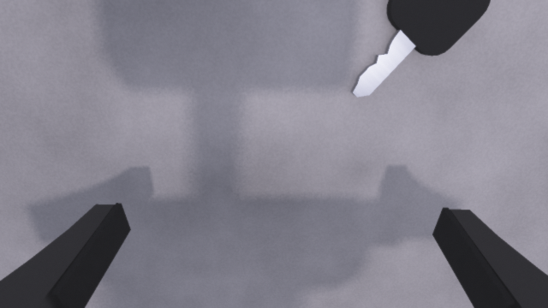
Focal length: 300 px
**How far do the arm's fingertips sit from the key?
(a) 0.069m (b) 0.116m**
(a) 0.069m

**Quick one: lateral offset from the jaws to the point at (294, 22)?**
0.004m right

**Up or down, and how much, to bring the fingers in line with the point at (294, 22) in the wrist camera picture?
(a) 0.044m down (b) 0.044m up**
(b) 0.044m up

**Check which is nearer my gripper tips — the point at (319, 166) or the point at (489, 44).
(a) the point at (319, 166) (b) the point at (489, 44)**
(a) the point at (319, 166)

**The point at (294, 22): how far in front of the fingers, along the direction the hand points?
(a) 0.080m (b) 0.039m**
(b) 0.039m

